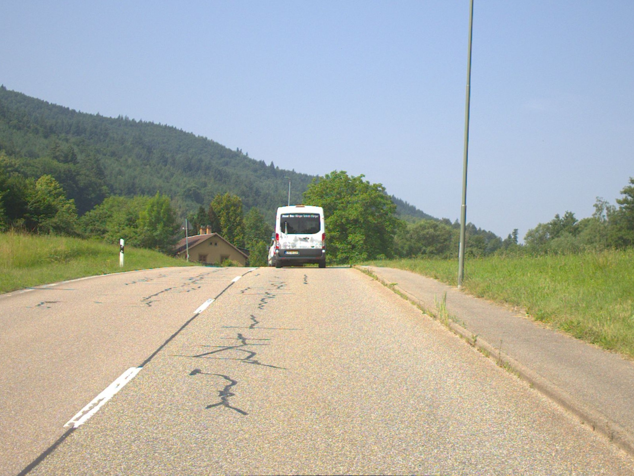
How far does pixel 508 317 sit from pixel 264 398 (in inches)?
379

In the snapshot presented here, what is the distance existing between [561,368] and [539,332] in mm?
4683

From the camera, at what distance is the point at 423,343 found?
17.0 meters

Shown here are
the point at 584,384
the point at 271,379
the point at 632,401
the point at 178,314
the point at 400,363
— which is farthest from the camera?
the point at 178,314

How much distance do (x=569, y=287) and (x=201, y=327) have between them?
7.39 metres

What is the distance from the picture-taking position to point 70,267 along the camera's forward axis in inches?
1426

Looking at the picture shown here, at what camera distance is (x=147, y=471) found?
26.8 feet

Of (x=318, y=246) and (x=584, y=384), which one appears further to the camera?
(x=318, y=246)

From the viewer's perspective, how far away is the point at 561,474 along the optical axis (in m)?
8.28

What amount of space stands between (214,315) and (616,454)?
1297 cm

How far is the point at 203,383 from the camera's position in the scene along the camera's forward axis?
1246 centimetres

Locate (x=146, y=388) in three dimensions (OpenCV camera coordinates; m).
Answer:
(-1.51, 1.32, 12.01)

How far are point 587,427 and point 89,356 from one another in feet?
21.2

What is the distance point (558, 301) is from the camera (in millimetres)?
21288

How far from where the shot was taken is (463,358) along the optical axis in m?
15.1

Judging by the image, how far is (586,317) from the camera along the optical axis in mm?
18378

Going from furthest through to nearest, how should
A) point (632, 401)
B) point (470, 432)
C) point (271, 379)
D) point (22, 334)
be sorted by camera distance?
point (22, 334)
point (271, 379)
point (632, 401)
point (470, 432)

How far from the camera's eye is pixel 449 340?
57.1 ft

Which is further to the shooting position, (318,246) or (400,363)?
(318,246)

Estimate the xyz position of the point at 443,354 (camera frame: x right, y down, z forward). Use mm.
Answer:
(1462, 1328, 15673)

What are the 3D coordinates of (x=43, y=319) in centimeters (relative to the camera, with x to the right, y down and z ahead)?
(-393, 117, 1953)

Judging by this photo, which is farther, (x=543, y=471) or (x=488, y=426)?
(x=488, y=426)

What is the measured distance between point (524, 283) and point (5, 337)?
11749 millimetres
